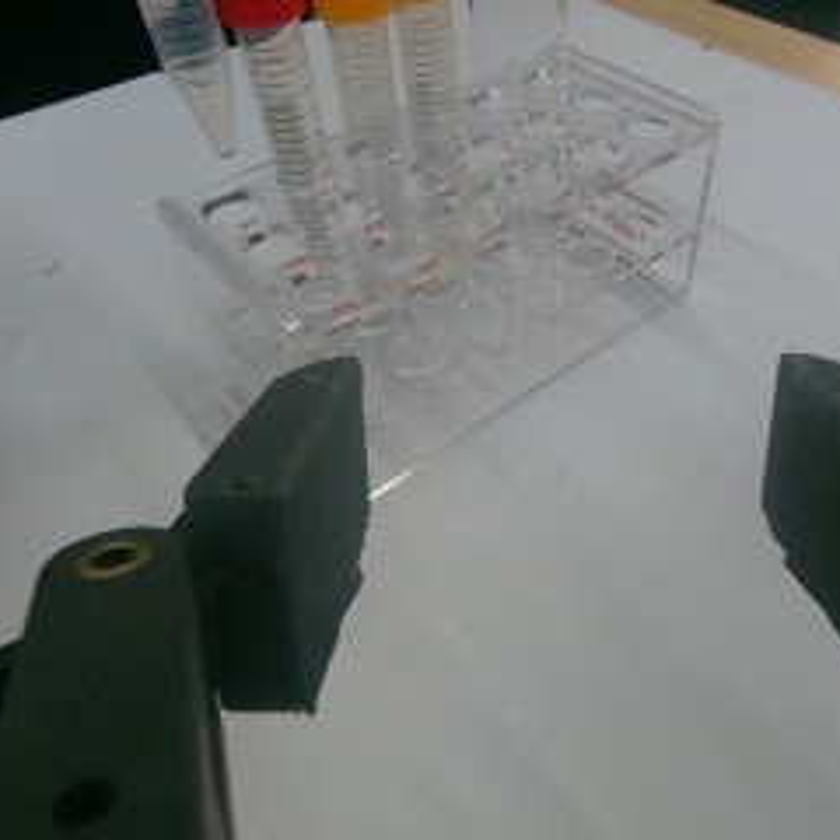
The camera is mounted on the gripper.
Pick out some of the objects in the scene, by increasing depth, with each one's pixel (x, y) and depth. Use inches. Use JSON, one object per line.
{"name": "clear plastic centrifuge tube", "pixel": [278, 64], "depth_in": 7.6}
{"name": "clear acrylic tube rack", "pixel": [579, 201], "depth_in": 8.5}
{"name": "clear plastic centrifuge tube", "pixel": [379, 106], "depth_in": 8.8}
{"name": "clear plastic centrifuge tube", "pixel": [421, 106], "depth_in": 9.3}

